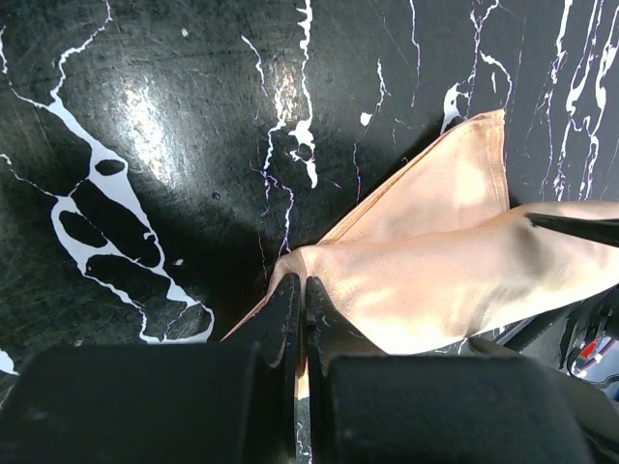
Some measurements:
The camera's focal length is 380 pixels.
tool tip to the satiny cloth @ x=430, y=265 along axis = 2.5cm.
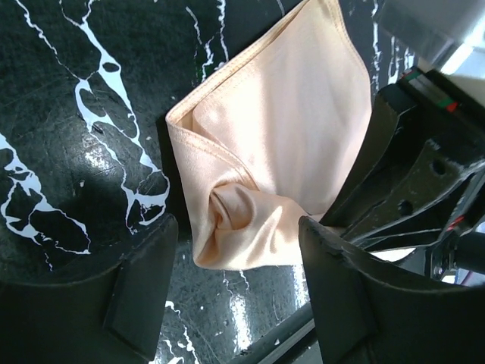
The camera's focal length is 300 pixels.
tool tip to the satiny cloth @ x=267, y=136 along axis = 7.8cm.
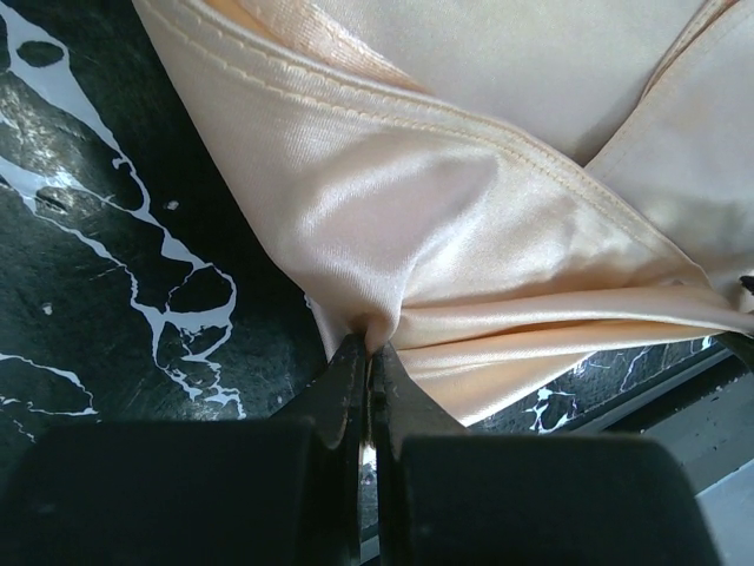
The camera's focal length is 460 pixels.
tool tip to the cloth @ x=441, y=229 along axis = 2.0cm.
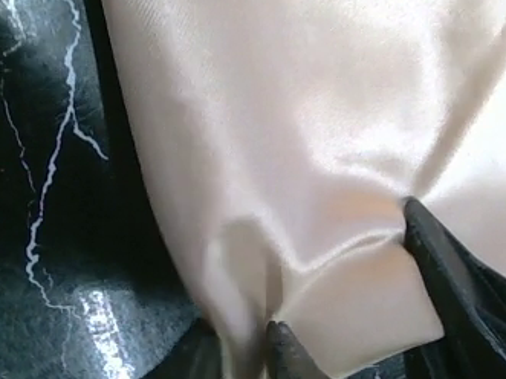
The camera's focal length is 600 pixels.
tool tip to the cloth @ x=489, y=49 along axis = 7.3cm.
